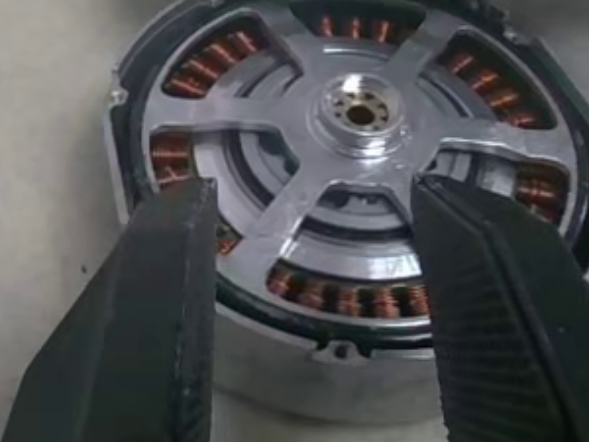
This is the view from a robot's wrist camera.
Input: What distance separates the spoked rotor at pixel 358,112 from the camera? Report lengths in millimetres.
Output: about 117 millimetres
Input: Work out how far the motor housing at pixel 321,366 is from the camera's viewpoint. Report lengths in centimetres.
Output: about 9 centimetres
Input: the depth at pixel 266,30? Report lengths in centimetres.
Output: about 13 centimetres
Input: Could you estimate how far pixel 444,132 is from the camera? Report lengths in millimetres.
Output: about 118 millimetres
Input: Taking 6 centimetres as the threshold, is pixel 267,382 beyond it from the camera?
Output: yes
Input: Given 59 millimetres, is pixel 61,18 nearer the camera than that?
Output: no
